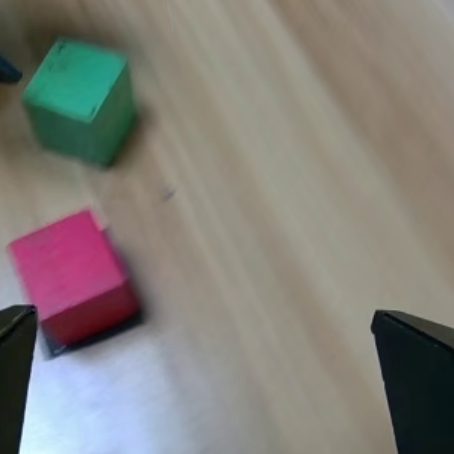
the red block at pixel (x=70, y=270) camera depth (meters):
0.250
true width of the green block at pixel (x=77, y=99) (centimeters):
5.6
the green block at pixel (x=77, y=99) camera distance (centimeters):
28.0
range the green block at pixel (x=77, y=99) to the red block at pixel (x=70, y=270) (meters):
0.087
